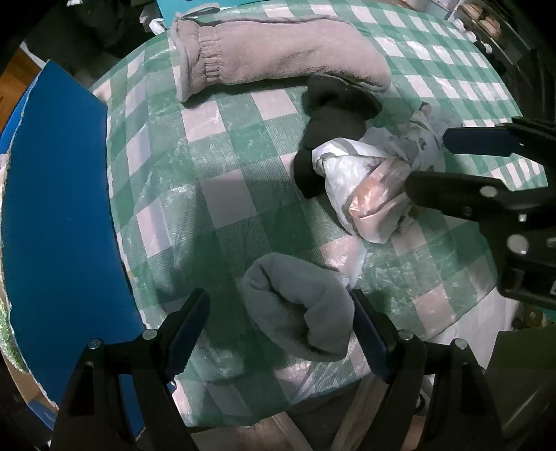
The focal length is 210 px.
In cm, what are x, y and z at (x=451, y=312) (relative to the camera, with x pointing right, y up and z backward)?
(13.2, -5.9, -11.2)

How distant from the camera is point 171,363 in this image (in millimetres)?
61

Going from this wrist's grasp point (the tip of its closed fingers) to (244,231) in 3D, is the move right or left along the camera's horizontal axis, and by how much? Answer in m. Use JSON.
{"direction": "left", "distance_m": 0.020}

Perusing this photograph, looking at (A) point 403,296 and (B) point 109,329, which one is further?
(A) point 403,296

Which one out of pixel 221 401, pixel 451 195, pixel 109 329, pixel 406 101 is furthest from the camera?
pixel 406 101

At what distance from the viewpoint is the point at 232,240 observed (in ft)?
0.437

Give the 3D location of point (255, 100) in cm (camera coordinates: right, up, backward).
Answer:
(-1.7, 10.9, -14.9)

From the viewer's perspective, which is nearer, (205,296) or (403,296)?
(205,296)

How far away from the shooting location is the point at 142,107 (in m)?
0.137

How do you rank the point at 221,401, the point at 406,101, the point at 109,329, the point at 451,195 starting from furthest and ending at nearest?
the point at 406,101 > the point at 221,401 > the point at 109,329 > the point at 451,195

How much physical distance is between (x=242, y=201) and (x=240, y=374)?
119mm

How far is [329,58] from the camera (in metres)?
0.119

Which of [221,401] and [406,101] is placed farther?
[406,101]

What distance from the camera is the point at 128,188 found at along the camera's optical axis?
138mm

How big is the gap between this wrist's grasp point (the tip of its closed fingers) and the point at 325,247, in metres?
0.042

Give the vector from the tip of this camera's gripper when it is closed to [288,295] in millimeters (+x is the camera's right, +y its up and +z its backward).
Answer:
(6, 5, 33)

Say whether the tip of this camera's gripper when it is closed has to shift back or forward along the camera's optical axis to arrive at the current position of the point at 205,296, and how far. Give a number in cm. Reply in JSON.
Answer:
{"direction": "back", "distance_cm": 2.6}

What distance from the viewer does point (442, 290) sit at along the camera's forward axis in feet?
0.397

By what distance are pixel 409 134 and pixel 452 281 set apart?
115mm

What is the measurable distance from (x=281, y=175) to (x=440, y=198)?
101 millimetres

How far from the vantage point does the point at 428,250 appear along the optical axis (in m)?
0.132

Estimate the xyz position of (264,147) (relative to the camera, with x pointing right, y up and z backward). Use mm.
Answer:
(-8, 62, -144)

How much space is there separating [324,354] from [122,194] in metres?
0.186

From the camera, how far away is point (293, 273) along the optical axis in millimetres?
101

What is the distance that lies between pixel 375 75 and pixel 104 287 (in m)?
0.280

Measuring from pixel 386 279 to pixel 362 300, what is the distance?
0.051 meters

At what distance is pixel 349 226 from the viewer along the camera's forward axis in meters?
0.120
